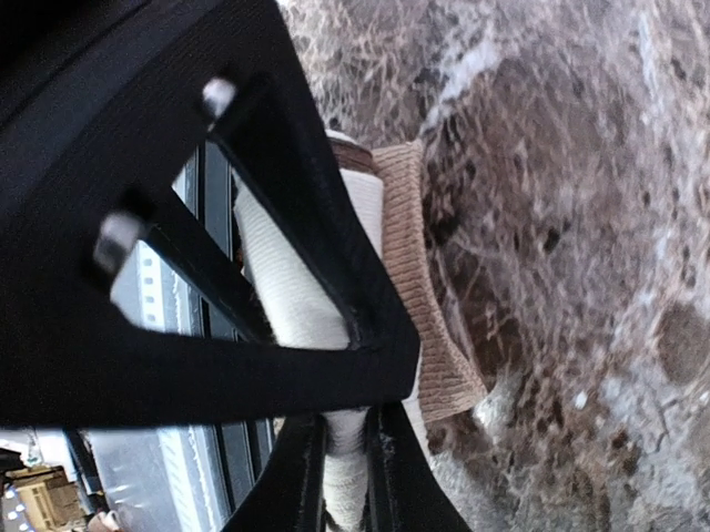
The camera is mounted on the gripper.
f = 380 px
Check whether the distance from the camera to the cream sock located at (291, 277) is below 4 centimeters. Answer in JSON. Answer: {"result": false}
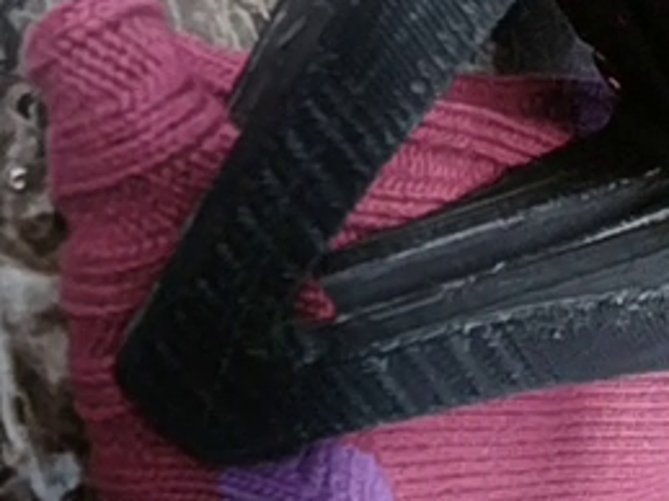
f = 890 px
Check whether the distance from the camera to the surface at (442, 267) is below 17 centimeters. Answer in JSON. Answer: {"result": true}
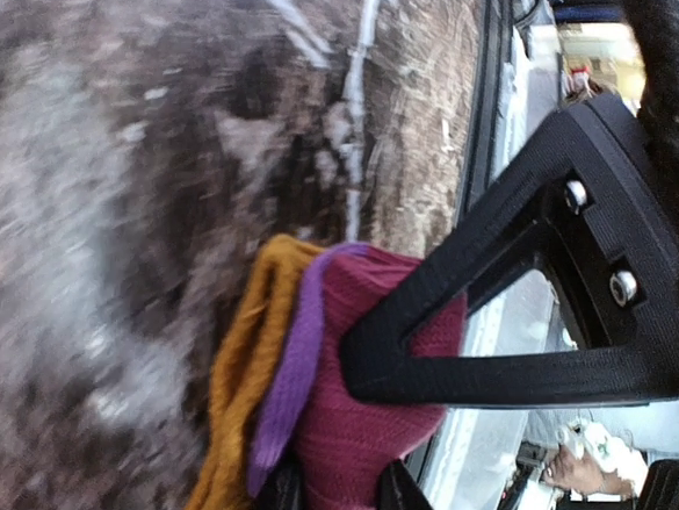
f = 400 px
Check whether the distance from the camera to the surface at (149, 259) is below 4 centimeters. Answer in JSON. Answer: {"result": false}
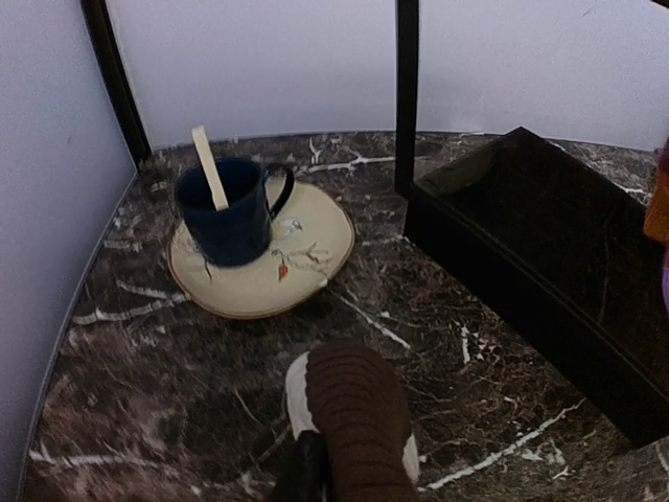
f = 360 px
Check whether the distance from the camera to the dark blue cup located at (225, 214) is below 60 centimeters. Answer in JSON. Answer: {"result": true}
